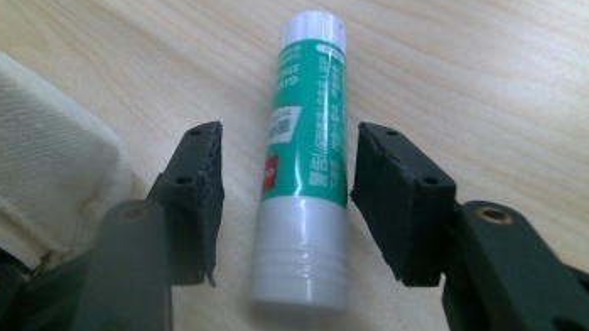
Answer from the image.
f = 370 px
| the green label breadth | 0.020 m |
| 3D distance between the glue stick at (299, 277) and the green label at (304, 173) | 0.025 m |
| the green label distance from viewpoint | 0.089 m |
